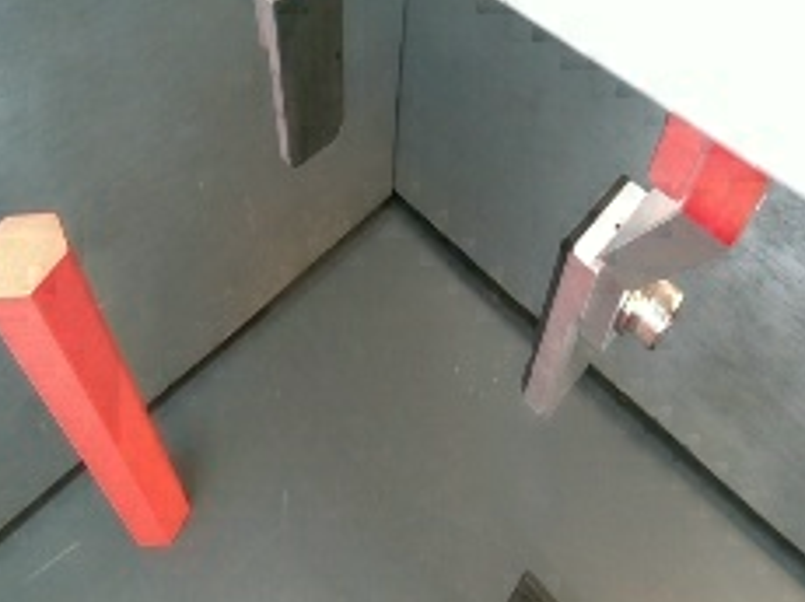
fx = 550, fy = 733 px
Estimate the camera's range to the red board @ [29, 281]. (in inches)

Maybe 7.0 inches.

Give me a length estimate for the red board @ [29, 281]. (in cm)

Estimated 15.0 centimeters.

